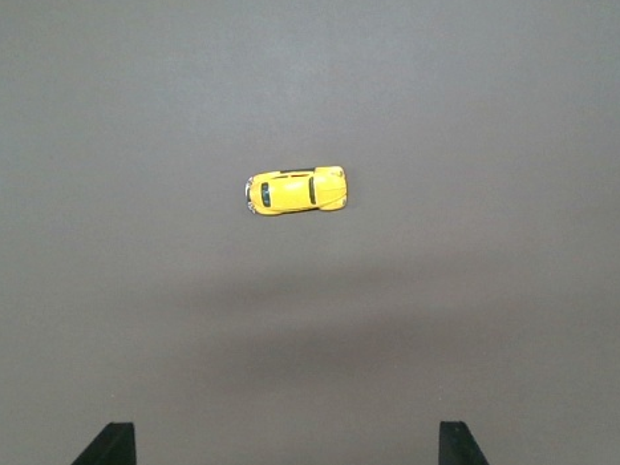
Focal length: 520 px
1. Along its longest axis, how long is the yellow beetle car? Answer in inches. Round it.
4 inches
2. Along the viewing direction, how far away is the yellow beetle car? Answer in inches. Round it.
22 inches
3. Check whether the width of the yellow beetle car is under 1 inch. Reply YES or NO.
NO
